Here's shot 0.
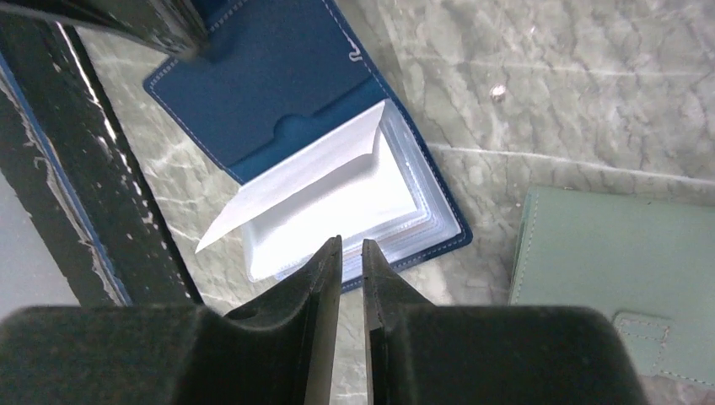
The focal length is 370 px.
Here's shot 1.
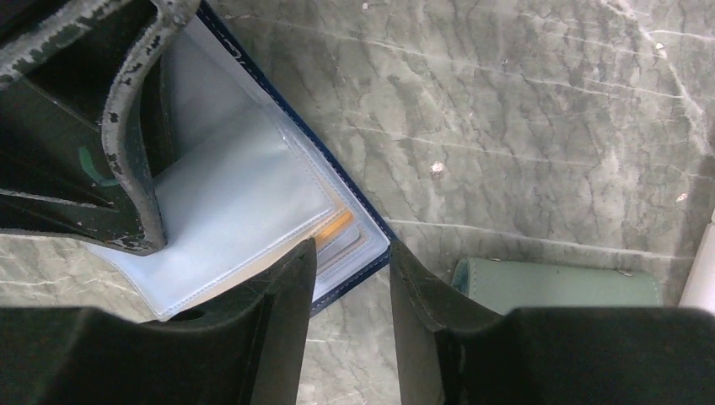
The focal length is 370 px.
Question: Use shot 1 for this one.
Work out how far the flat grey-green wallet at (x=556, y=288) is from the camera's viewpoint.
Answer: I'd say 176 mm.

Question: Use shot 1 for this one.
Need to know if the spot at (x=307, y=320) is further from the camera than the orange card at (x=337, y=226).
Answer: no

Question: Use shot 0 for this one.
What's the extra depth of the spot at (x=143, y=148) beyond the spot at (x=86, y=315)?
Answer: Around 202 mm deeper.

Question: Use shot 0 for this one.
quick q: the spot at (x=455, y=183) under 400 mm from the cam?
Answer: yes

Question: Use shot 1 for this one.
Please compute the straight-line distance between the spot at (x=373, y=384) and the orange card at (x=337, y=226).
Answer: It comes to 113 mm.

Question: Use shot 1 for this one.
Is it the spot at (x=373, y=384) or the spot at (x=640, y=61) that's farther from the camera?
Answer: The spot at (x=373, y=384), by depth.

